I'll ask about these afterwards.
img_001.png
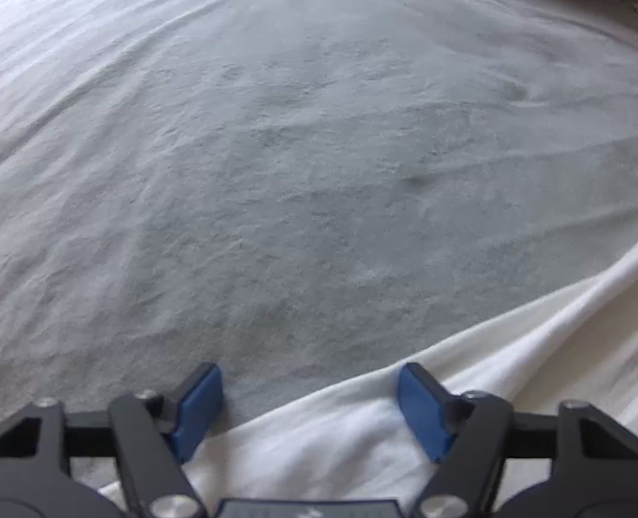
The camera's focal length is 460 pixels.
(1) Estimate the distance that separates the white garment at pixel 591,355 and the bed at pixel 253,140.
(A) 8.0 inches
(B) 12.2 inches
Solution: A
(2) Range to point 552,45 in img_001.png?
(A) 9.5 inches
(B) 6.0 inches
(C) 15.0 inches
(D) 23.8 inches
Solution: C
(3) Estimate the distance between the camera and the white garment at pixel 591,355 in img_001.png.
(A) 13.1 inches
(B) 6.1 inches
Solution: B
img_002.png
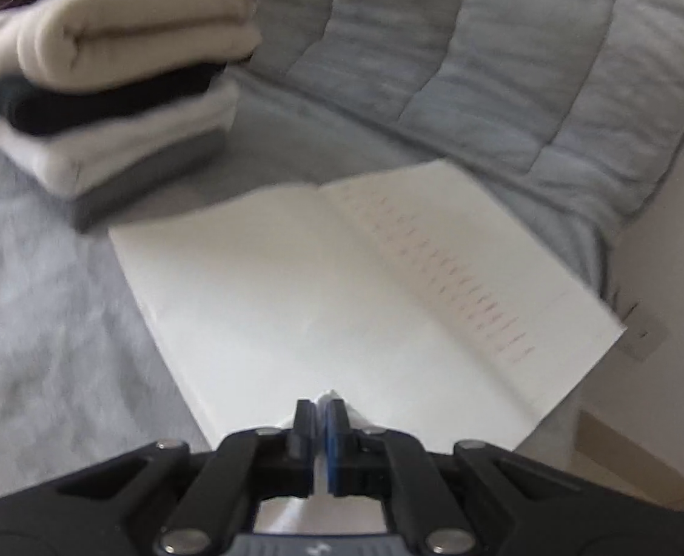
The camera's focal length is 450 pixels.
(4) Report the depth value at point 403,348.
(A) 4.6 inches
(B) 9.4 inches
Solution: B
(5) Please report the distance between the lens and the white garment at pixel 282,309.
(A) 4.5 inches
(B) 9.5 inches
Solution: B
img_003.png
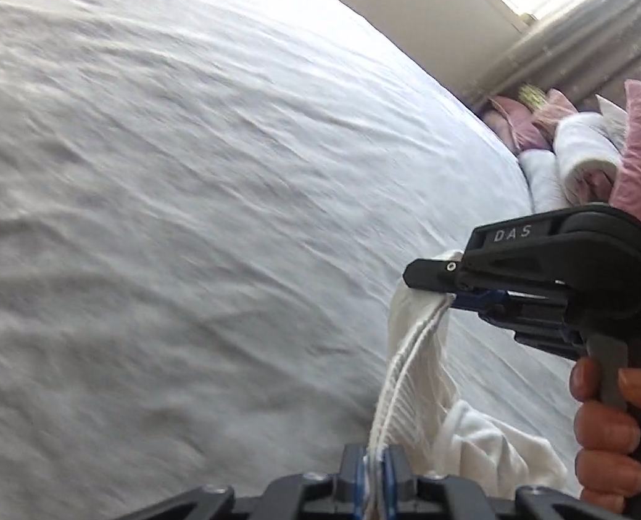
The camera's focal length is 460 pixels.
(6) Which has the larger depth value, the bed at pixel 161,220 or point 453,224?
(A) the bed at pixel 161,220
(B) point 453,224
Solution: B
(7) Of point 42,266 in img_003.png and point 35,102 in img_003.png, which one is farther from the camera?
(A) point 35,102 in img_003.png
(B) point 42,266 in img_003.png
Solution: A
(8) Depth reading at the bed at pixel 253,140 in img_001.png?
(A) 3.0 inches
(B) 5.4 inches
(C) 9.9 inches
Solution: C
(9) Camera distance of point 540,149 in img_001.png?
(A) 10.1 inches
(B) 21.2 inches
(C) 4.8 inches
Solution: A
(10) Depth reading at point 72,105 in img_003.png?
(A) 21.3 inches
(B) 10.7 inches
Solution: B
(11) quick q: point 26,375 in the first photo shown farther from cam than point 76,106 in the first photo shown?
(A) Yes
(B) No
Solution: B
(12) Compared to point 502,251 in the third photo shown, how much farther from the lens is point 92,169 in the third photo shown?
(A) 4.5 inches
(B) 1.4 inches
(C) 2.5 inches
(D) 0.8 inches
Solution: C
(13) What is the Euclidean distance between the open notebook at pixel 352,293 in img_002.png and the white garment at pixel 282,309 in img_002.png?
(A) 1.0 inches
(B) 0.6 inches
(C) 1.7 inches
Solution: C
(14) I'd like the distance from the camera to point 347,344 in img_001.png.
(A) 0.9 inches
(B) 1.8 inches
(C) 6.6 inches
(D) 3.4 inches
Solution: C
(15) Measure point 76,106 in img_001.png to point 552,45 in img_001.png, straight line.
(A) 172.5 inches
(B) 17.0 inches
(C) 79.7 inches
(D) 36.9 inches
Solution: B
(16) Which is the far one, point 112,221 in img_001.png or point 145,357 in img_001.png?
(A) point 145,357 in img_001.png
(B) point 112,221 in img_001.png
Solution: B
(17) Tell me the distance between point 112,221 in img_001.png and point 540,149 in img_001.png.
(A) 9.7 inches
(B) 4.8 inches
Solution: A
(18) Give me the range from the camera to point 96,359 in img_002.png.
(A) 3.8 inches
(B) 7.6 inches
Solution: B
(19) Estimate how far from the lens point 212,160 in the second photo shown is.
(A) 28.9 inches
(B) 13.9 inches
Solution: B
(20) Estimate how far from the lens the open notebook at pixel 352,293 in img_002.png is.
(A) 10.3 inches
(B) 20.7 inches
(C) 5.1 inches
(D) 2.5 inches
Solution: A
